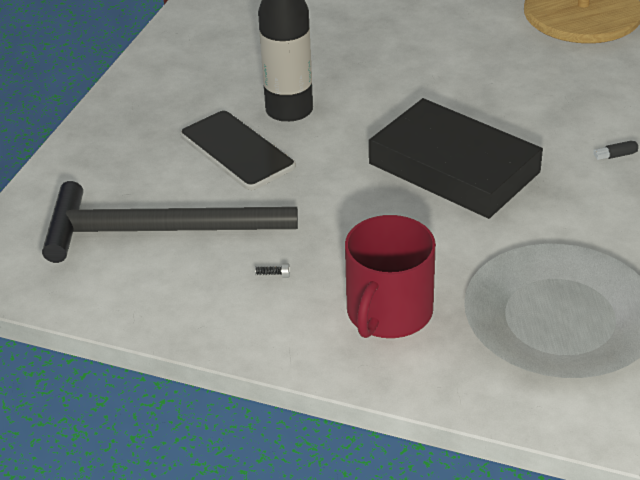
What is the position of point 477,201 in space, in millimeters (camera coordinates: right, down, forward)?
(174, -43, 1372)

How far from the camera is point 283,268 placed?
1.305 meters

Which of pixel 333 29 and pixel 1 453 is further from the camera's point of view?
pixel 1 453

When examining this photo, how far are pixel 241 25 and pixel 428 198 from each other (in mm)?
452

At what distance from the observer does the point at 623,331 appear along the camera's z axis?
1.227 m

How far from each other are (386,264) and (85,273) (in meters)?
0.323

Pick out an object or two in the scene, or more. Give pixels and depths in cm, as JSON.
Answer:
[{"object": "box", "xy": [455, 157], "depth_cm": 140.4}, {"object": "plug", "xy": [616, 150], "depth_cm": 144.3}]

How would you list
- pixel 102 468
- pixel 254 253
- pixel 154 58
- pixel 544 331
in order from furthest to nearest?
pixel 102 468 > pixel 154 58 > pixel 254 253 > pixel 544 331

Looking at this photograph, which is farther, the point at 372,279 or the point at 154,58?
the point at 154,58

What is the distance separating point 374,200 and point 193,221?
207 mm

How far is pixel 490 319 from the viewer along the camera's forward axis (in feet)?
4.075

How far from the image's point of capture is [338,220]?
138.4cm

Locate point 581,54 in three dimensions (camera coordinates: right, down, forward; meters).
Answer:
(0.341, -0.242, 1.623)

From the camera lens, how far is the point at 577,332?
4.048 ft

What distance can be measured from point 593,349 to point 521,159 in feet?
0.890

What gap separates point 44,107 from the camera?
123.55 inches

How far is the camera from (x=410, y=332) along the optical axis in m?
1.242

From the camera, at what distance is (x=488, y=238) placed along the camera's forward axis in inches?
53.23
